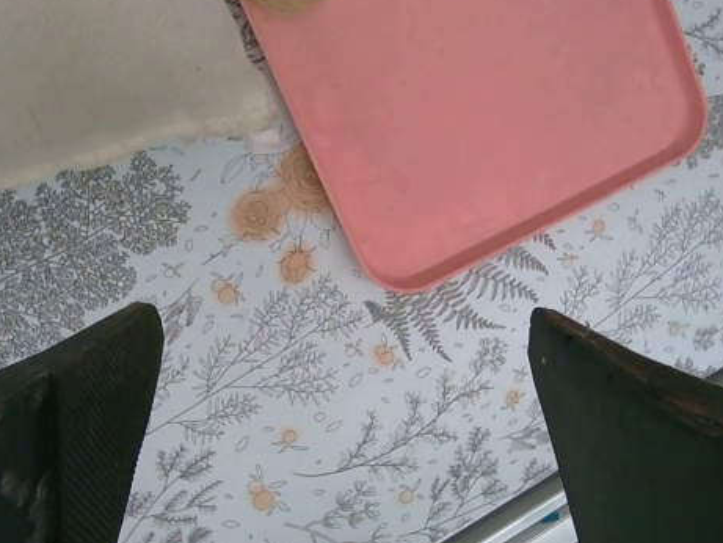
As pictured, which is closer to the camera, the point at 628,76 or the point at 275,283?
the point at 275,283

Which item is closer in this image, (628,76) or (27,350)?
(27,350)

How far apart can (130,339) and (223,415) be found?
0.264 m

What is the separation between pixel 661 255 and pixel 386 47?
0.795 ft

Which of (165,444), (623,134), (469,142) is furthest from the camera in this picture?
(623,134)

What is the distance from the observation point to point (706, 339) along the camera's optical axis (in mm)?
456

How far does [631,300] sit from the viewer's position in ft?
1.438

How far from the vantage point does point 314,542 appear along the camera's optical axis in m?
0.399

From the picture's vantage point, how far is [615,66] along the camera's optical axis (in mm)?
416

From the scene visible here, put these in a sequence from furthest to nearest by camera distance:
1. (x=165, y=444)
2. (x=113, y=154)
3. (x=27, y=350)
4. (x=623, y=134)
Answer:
(x=623, y=134) → (x=165, y=444) → (x=27, y=350) → (x=113, y=154)

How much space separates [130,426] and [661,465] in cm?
9.8

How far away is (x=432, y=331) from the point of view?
1.330ft

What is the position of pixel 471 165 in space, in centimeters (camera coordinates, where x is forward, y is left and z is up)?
(39.8, -7.1, 6.9)

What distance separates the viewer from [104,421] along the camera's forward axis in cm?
11.4

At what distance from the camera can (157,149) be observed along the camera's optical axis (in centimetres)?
35.5

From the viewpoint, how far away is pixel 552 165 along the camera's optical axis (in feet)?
1.351

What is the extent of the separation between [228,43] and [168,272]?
14.5 centimetres

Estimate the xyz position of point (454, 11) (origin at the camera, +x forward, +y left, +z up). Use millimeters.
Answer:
(386, -59, 166)

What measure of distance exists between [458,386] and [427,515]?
0.088 m

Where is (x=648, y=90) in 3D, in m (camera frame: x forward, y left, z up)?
(0.424, -0.198, 0.125)

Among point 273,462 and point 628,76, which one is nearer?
point 273,462

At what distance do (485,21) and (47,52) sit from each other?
0.269 m

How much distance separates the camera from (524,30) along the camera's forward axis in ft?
1.308
